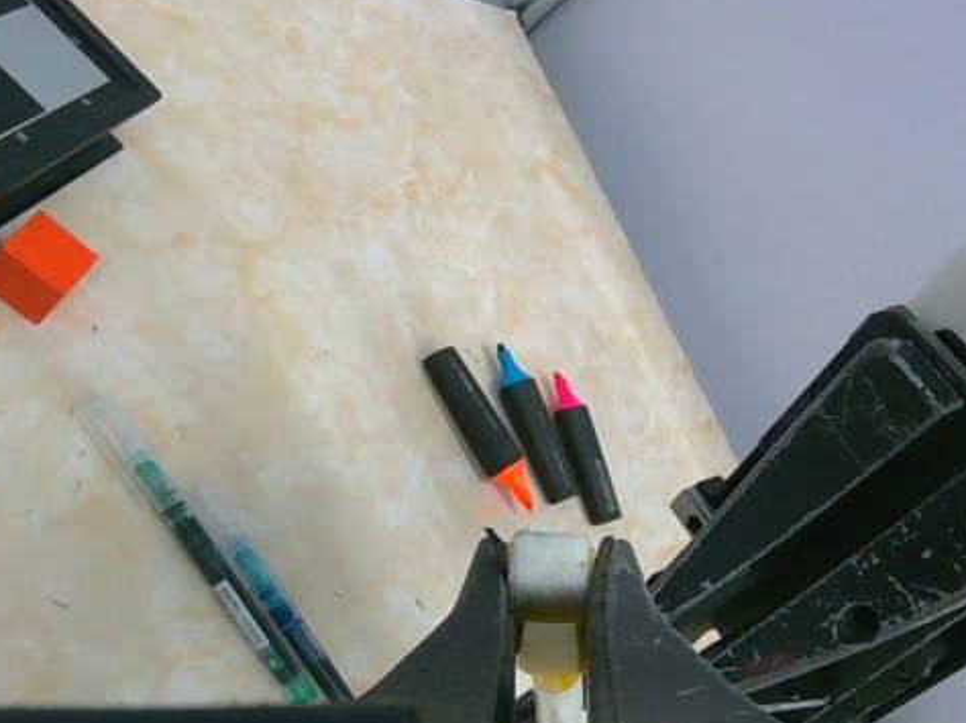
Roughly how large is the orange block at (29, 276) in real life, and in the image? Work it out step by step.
Actual size: about 3.4 cm
Edge pixels: (8, 303), (66, 230)
Apparent size = sqrt((66 - 8)^2 + (303 - 230)^2) = 93 px
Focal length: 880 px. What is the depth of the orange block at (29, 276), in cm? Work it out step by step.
Distance = focal length * actual size / apparent size = 880 * 3.4 / 93 = 32.2 cm
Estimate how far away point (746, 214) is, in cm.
73.5
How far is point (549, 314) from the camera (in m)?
0.593
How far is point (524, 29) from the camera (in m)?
0.788
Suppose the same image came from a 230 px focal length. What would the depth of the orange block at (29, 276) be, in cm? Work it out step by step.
Distance = focal length * actual size / apparent size = 230 * 3.4 / 93 = 8.4 cm
